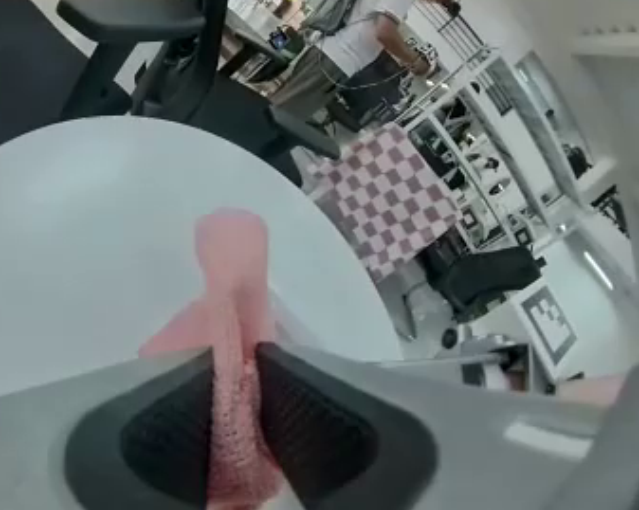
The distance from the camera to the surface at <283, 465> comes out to 104 mm.
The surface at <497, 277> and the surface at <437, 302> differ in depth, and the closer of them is the surface at <497, 277>.
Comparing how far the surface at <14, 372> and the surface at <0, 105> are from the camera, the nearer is the surface at <14, 372>.
